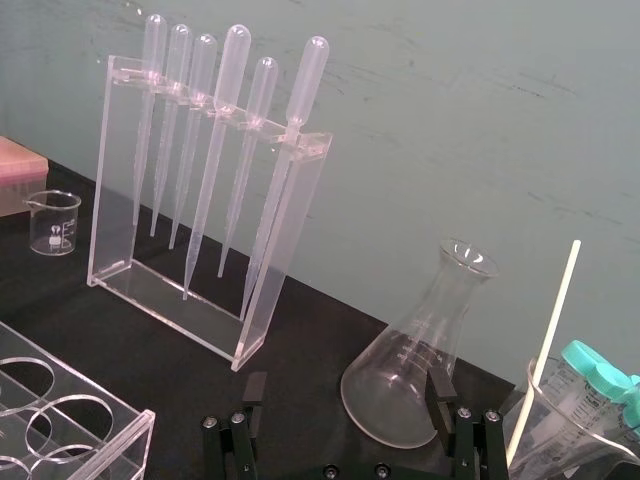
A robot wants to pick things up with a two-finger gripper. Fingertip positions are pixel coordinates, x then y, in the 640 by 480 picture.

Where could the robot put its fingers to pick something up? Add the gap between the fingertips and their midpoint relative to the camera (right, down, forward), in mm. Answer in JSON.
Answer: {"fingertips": [[10, 226], [92, 229]], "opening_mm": 63, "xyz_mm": [-250, -17, 361]}

